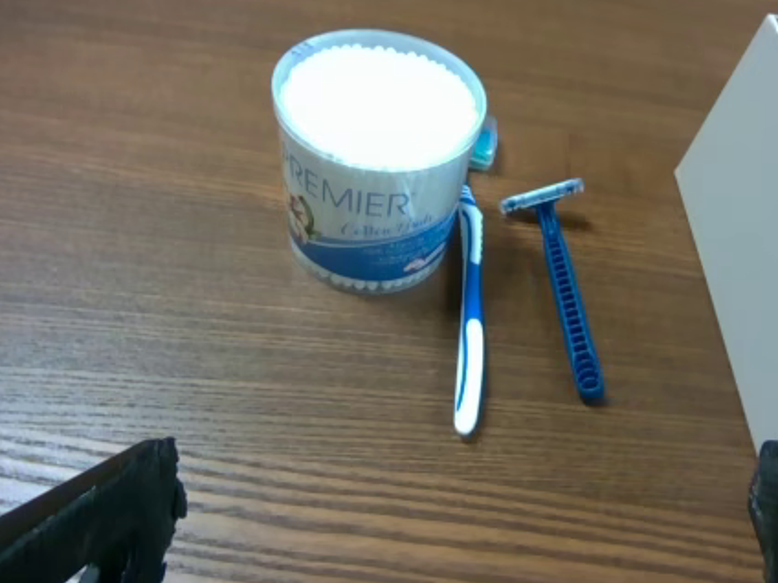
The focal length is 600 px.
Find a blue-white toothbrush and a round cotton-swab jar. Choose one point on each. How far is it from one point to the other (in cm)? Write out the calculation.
Blue-white toothbrush: at (470, 367), depth ~ 23.3 cm
Round cotton-swab jar: at (380, 101), depth ~ 22.1 cm
Difference across the image ~ 10.6 cm
Depth difference = 23.3 - 22.1 = 1.2 cm
Distance = sqrt(difference across the image**2 + depth difference**2) = sqrt(10.6**2 + 1.2**2) = 10.7 cm
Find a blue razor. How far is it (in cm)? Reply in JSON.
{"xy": [538, 200], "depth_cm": 29.7}
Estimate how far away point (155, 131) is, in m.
0.301
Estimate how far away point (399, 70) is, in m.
0.236
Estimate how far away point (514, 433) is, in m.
0.231
